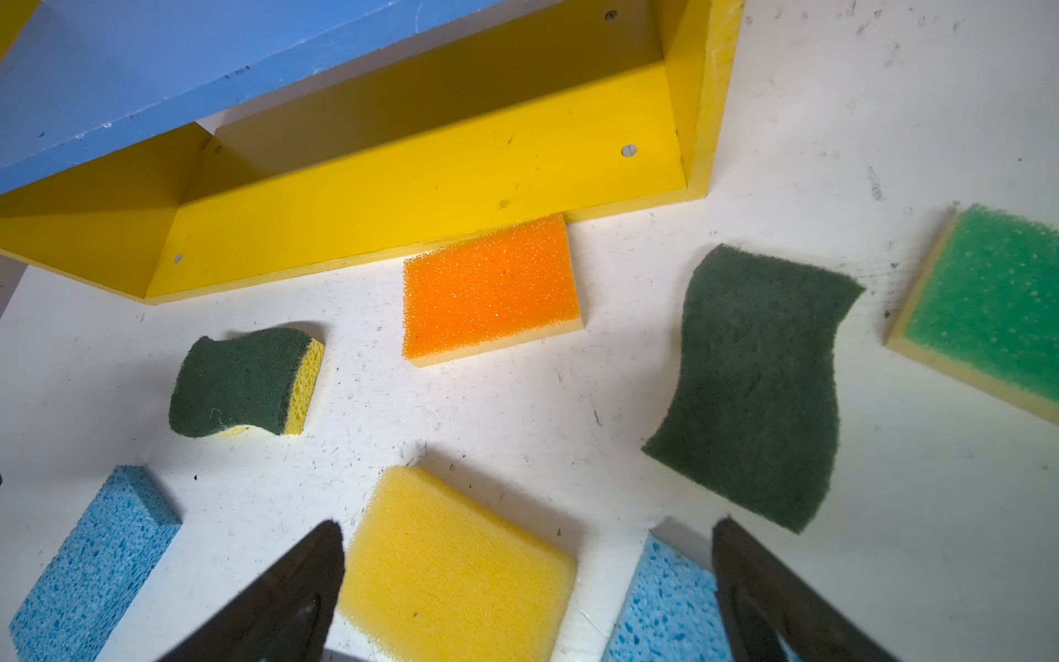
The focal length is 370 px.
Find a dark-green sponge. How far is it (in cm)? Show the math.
Location: (748, 433)
Edges: (727, 498), (793, 262)
Apparent size = √((793 − 727)² + (498 − 262)²) = 245 px
Real size ≈ 10.9 cm
Depth = focal length × real size / apparent size = 370 × 10.9 / 245 = 16.5 cm
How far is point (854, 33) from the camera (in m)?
0.237
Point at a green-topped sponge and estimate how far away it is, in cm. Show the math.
Location: (248, 378)
Edges: (245, 335), (247, 426)
Apparent size = √((247 − 245)² + (426 − 335)²) = 91 px
Real size ≈ 6.6 cm
Depth = focal length × real size / apparent size = 370 × 6.6 / 91 = 26.8 cm
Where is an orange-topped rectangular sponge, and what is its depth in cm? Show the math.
Location: (491, 293)
Edges: (404, 311), (572, 271)
Apparent size = √((572 − 404)² + (311 − 271)²) = 173 px
Real size ≈ 11.3 cm
Depth = focal length × real size / apparent size = 370 × 11.3 / 173 = 24.2 cm
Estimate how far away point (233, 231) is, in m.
0.351
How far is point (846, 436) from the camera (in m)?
0.171
